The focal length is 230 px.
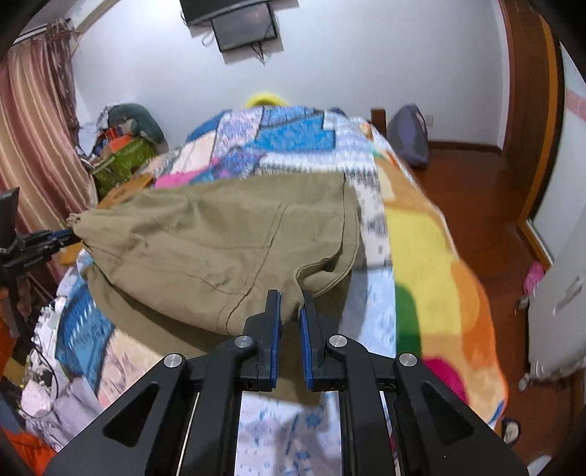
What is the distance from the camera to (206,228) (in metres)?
0.232

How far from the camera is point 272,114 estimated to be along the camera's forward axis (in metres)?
0.754

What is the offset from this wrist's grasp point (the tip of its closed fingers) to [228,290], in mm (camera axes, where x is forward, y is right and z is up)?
(28, -43, 2)

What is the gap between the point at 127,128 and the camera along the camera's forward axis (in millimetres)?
1303

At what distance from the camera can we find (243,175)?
16.01 inches

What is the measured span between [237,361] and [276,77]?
5.572 feet

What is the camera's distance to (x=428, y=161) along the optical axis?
4.032 ft

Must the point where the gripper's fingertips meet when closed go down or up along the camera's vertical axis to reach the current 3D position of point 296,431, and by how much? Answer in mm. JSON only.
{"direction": "down", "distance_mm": 104}

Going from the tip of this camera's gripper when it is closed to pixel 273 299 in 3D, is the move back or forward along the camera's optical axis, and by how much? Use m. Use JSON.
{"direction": "back", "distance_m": 0.031}

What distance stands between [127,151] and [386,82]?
1997 millimetres

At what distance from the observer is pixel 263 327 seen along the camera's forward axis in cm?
8.1

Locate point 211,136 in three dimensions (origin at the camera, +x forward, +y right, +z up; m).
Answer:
(0.748, -0.279, 0.399)

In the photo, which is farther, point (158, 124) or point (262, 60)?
point (158, 124)

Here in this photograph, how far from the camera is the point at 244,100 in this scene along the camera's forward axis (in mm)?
1399

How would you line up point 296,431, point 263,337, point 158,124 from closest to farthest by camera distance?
point 263,337
point 296,431
point 158,124

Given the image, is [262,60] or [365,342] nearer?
[365,342]

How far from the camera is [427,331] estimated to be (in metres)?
0.179

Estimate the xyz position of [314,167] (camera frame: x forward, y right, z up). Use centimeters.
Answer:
(42.1, 5.5, 14.8)

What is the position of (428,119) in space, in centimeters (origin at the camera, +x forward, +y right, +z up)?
(133.2, 113.7, 98.4)

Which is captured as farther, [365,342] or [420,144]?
[420,144]

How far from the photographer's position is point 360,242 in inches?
10.76

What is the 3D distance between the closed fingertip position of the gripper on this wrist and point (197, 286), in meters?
0.074

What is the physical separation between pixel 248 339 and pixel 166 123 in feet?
6.659

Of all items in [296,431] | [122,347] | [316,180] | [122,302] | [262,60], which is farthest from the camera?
[262,60]

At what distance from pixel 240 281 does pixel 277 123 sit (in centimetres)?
70.2

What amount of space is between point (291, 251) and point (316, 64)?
1585 mm

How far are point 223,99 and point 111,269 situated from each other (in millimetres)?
1661
